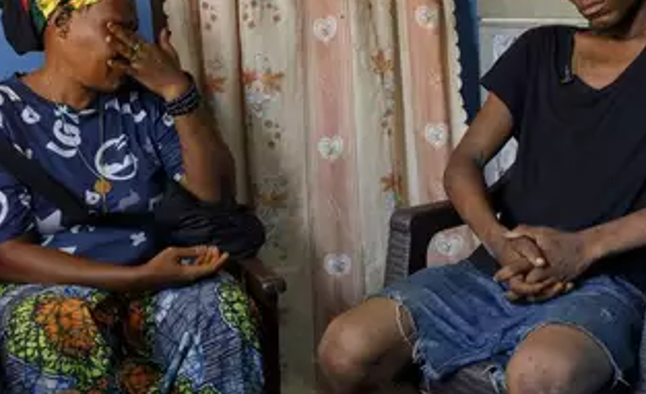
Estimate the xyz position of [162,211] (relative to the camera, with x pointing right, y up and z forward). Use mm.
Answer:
(-337, -31, 2176)

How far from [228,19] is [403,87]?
0.51 metres

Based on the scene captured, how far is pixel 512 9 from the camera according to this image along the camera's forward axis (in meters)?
2.68

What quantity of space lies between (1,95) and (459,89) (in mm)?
1228

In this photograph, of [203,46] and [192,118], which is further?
[203,46]

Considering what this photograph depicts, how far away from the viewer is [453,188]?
2.11 metres

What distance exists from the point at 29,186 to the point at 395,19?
3.66 ft

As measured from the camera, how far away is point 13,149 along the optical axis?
2.06 m

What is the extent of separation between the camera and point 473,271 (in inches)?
80.6

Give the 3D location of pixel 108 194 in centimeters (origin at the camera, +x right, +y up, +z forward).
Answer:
(-45, 0, 216)

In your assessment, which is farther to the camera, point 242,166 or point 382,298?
point 242,166

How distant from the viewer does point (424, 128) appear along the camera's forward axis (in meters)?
2.75

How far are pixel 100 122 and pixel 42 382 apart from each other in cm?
58

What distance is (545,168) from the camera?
6.67 ft

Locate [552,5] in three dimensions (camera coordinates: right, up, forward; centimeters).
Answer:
(55, 46, 254)

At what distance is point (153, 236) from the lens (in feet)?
7.18

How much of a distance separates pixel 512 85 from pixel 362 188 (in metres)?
0.71

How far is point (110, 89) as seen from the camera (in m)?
2.18

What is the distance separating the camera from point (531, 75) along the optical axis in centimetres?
211

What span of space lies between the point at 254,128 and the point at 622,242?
1.10 metres
